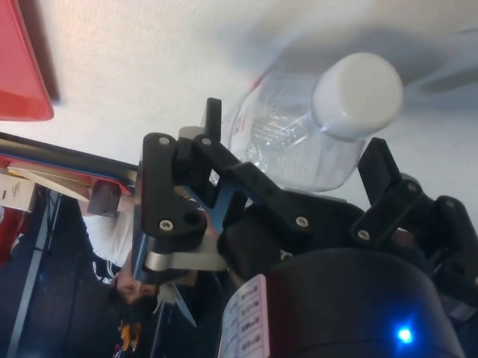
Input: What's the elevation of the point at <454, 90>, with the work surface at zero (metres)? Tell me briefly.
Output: Its height is 0.000 metres.
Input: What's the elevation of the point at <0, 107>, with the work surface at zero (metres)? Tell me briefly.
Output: It's 0.016 metres up.
